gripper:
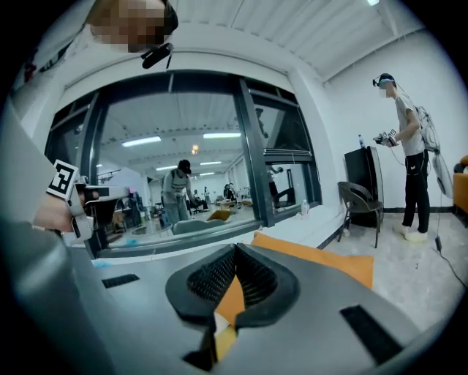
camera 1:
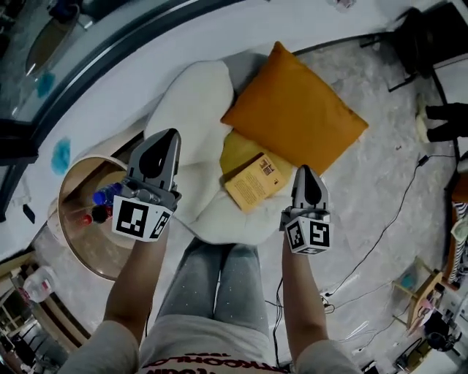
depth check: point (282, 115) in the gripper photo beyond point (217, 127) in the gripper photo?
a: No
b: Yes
a

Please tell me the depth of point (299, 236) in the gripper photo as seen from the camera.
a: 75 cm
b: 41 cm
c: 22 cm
a

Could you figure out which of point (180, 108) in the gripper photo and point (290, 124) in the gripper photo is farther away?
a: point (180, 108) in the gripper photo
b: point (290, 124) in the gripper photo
a

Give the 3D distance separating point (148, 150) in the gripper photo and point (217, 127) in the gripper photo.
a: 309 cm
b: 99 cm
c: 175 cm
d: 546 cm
a

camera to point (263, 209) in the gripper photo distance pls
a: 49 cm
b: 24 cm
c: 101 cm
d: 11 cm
c

